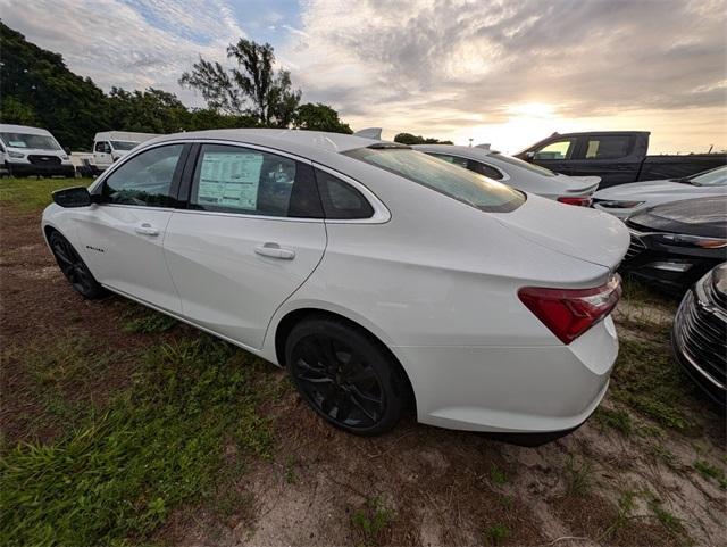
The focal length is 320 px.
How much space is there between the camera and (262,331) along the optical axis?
5.91ft

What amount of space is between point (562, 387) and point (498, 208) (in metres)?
0.81

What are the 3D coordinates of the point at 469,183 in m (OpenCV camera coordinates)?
(0.60, -0.51, 1.82)

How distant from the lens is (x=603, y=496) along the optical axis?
145 centimetres

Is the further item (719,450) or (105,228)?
(105,228)

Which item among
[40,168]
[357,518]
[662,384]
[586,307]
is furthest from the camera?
[40,168]

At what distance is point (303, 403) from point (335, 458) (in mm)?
424

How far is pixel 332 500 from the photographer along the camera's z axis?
1440mm

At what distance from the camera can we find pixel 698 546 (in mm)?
1284

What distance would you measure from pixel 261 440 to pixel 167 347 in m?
1.15

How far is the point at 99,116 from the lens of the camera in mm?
29609

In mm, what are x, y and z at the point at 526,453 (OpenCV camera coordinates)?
(839, 924, 1643)

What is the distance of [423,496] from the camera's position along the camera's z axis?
1.45 meters

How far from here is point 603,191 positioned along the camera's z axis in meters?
4.91

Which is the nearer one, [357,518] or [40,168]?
[357,518]

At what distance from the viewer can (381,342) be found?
1.45 meters

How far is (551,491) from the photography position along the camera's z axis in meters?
1.47

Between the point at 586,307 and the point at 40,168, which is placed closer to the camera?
the point at 586,307

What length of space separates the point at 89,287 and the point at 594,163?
8.39 meters

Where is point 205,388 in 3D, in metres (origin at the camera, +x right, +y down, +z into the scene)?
(-0.99, 0.72, 2.00)

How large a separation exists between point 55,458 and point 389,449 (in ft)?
5.38

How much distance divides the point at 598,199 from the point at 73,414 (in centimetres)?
607

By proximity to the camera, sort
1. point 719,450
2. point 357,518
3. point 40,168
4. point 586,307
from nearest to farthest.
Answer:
point 586,307, point 357,518, point 719,450, point 40,168
